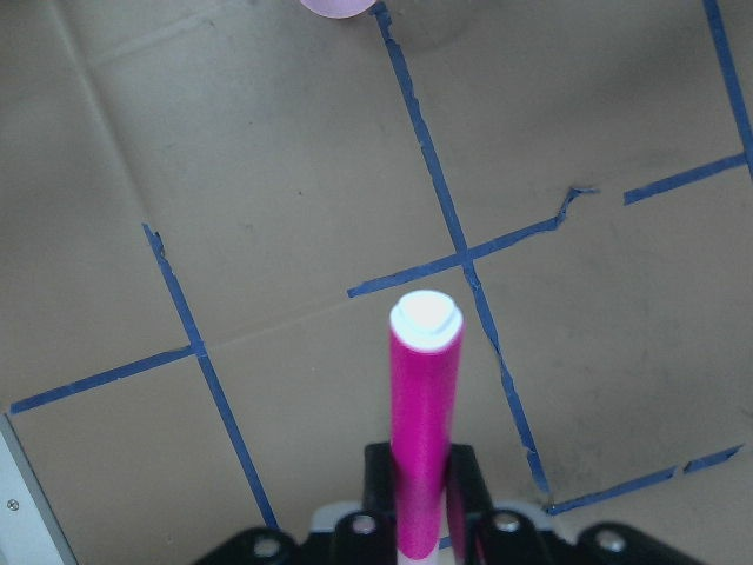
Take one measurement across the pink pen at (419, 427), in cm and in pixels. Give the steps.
True size ≈ 1.4 cm
Edge pixels: (392, 427), (450, 427)
Size in pixels = 450 - 392 = 58 px
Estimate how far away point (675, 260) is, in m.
0.44
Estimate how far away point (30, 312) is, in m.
0.47
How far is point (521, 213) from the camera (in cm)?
43.9
